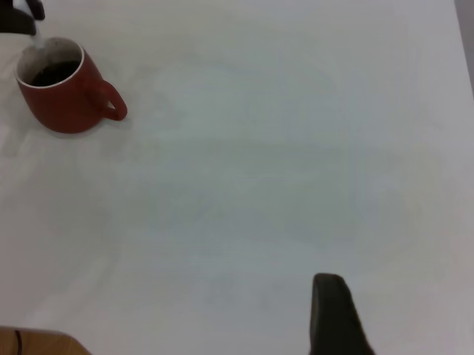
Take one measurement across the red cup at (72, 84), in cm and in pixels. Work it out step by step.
True span ≈ 9.9 cm
Edge pixels: (33, 115), (96, 66)
Span in pixels = √((96 - 33)² + (115 - 66)²) = 80 px
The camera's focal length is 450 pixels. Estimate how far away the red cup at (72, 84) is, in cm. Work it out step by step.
Depth = focal length × true span / span in pixels = 450 × 9.9 / 80 = 55.7 cm
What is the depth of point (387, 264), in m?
0.49
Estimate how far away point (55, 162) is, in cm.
55.9
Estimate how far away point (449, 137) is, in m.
0.56
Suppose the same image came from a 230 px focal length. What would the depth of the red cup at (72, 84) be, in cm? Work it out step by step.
Depth = focal length × true span / span in pixels = 230 × 9.9 / 80 = 28.5 cm
